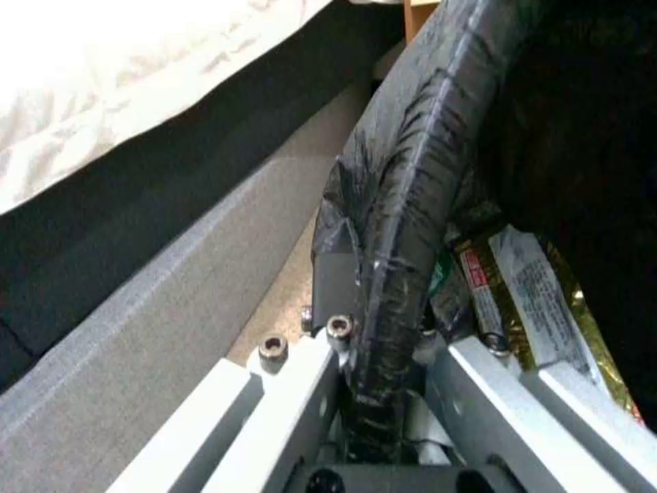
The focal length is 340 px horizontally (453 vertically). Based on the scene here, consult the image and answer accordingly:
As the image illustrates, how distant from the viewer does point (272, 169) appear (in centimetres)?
60.3

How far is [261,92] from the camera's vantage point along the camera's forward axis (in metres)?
0.528

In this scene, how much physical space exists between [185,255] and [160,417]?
0.573 feet

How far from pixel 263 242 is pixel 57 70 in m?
0.360

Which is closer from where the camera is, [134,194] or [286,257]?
[134,194]

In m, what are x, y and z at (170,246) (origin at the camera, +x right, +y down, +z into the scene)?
(-0.222, 0.000, 0.465)

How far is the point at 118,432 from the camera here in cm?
41.4

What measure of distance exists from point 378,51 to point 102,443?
0.751 m

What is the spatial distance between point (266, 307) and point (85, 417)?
0.984 feet

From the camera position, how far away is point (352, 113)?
3.016ft

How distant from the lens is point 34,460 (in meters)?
0.346

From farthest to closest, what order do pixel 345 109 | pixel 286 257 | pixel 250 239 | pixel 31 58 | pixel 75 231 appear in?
pixel 345 109 → pixel 286 257 → pixel 250 239 → pixel 75 231 → pixel 31 58

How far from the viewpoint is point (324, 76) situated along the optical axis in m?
0.645

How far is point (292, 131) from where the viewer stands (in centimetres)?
62.3

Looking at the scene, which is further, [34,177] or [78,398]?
[78,398]

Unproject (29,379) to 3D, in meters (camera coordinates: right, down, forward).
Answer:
(-0.324, 0.108, 0.355)

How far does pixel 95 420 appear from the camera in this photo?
0.388m
